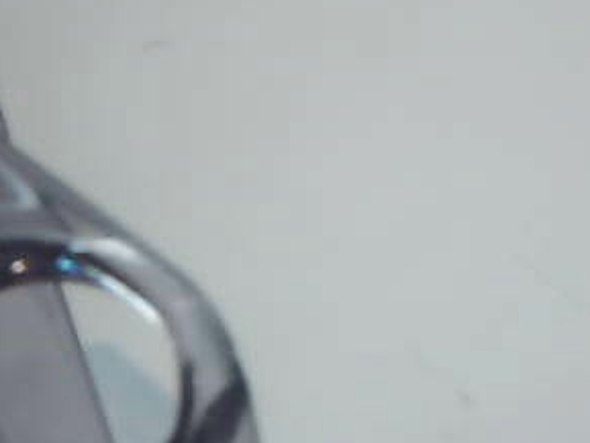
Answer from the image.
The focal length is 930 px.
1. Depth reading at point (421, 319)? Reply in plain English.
Approximately 19.5 cm.
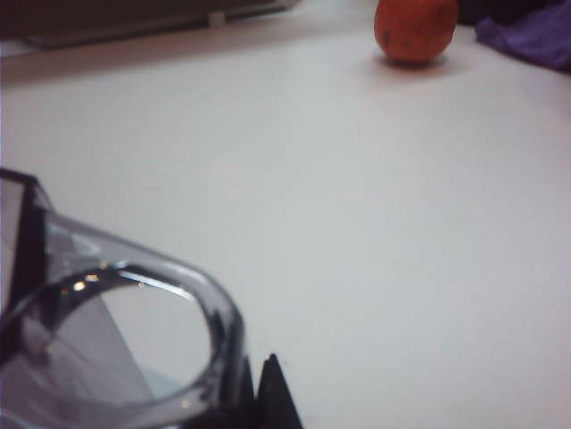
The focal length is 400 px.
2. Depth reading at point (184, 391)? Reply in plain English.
Approximately 15.7 cm.
